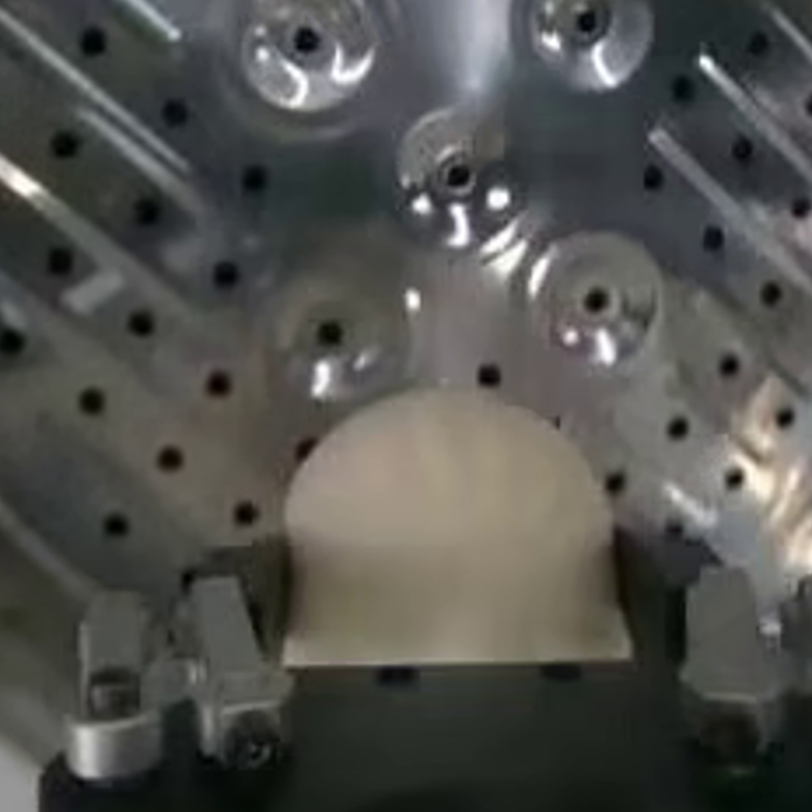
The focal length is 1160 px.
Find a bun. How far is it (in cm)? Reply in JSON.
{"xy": [456, 537], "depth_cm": 22.0}
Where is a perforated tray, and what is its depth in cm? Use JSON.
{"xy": [456, 145], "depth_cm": 29.2}
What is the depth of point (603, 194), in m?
0.30
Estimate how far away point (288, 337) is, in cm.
29.3
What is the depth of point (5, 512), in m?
0.29
